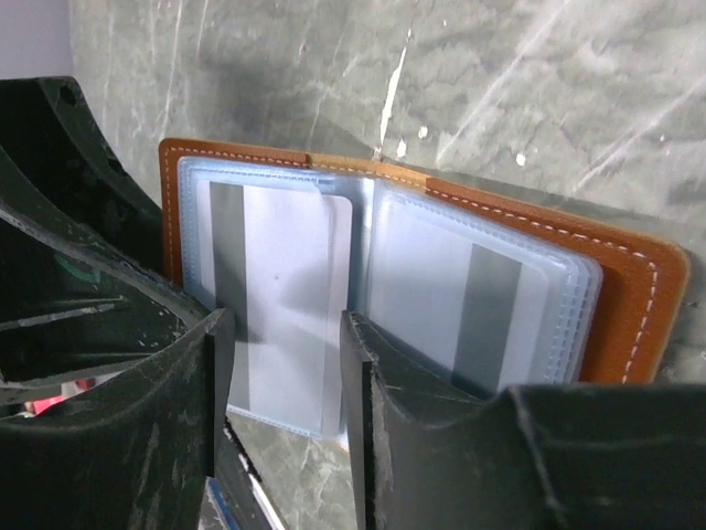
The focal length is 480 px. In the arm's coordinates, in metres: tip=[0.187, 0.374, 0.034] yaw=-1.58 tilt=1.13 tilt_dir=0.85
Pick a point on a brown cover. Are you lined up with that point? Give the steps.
Brown cover: pixel (645, 265)
Going straight down, the gripper lands at: (305, 318)
Gap right in the image ~ 0.087 m
Gap up in the image ~ 0.034 m
Image right, in the arm's axes = (cos(yaw), sin(yaw)) = (cos(-1.58), sin(-1.58)) = (-0.009, -1.000)
Image up, in the arm's axes = (-sin(yaw), cos(yaw)) = (1.000, -0.009)
Move = gap right * image right + gap up * image up = 0.087 * (-0.009, -1.000) + 0.034 * (1.000, -0.009) = (0.033, -0.087) m
Goal = tip + move = (0.187, 0.374) + (0.033, -0.087) = (0.220, 0.287) m
Distance to move = sqrt(0.033**2 + (-0.087)**2) = 0.093 m
Lined up (within 0.02 m)? 0.093 >= 0.02, so no
